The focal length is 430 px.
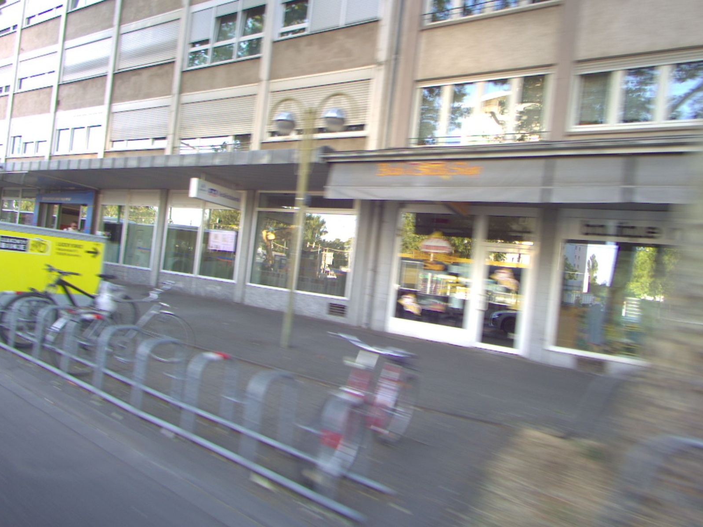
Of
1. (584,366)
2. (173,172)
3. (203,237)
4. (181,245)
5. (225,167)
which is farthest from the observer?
(181,245)

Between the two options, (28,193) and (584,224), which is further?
(28,193)

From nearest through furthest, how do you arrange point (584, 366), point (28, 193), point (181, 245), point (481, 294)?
point (584, 366)
point (481, 294)
point (181, 245)
point (28, 193)

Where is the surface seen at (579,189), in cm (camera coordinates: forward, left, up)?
(618, -323, 100)

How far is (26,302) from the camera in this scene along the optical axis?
5.50 metres

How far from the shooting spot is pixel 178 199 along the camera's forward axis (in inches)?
539

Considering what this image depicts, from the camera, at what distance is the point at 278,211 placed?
38.6 feet

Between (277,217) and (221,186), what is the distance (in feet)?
5.71

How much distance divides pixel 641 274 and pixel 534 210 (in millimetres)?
2449

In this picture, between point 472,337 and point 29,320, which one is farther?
point 472,337

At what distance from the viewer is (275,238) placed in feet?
40.6

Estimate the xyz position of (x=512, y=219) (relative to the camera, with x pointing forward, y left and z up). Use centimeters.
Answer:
(945, -349, 92)

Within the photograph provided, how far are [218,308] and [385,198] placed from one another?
578 cm

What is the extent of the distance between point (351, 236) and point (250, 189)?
3256mm

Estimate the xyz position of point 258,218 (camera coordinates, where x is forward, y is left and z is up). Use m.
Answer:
(12.33, 2.65, 1.22)

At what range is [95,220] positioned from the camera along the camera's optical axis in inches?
618

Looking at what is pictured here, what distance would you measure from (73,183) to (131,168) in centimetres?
529

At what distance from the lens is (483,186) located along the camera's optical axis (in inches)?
269

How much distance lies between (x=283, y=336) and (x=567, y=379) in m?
5.04

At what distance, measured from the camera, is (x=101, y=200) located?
15.8m

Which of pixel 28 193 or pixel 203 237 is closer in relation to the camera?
pixel 203 237

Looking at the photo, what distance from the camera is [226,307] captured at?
11323mm

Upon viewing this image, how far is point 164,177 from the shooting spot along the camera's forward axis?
1182 centimetres
